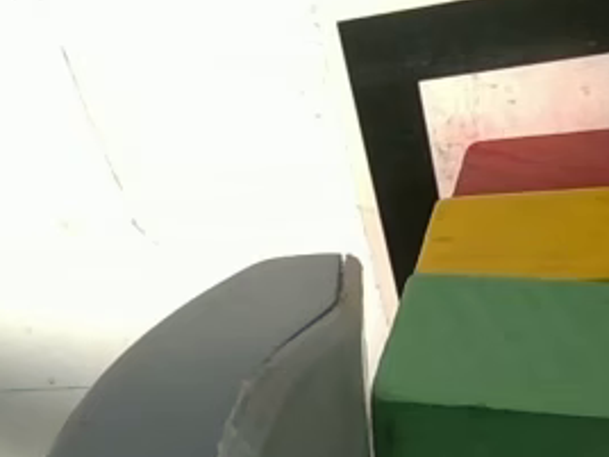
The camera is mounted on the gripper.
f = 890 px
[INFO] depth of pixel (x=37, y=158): 0.278 metres
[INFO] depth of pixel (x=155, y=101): 0.258 metres
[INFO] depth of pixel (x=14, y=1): 0.256 metres
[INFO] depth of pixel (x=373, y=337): 0.277 metres
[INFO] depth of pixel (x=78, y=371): 0.317 metres
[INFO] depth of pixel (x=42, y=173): 0.281 metres
